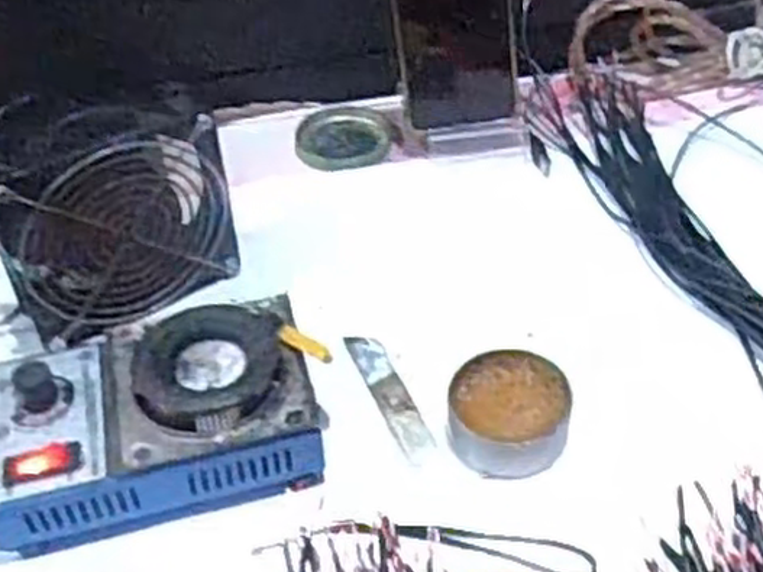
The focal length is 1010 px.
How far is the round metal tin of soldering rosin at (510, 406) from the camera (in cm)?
52.7
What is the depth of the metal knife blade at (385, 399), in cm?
54.7
